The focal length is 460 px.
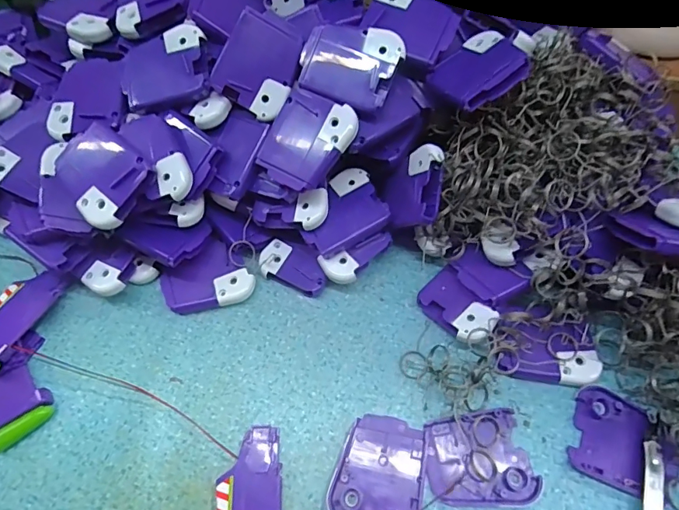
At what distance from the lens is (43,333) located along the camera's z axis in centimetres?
32.6

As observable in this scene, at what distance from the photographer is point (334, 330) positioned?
0.32 metres

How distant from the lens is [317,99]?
29.7 centimetres

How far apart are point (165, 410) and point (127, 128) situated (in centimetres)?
18.8

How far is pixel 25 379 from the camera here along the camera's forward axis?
0.980ft

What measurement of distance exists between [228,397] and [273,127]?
181mm

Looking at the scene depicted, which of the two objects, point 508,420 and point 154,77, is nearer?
point 508,420

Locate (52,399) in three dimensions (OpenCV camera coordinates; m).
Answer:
(-0.187, 0.095, 0.299)

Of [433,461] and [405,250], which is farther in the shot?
[405,250]

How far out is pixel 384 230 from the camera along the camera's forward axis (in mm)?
325

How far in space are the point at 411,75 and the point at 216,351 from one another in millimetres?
229

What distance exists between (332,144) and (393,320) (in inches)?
5.00

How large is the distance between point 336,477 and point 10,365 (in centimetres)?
22.4

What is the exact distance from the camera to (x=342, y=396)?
0.977 ft

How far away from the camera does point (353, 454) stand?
27.9 centimetres

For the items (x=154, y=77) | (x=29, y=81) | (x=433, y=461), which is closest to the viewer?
(x=433, y=461)

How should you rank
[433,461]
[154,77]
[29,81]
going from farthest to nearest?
[29,81]
[154,77]
[433,461]

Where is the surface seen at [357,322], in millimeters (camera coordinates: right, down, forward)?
(13, 47, 320)

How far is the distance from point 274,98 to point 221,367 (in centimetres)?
18.4

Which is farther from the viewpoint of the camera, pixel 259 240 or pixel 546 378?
pixel 259 240

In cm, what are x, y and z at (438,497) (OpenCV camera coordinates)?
(5.8, 14.2, 26.8)

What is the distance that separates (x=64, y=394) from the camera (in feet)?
0.99

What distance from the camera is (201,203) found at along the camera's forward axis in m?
0.32
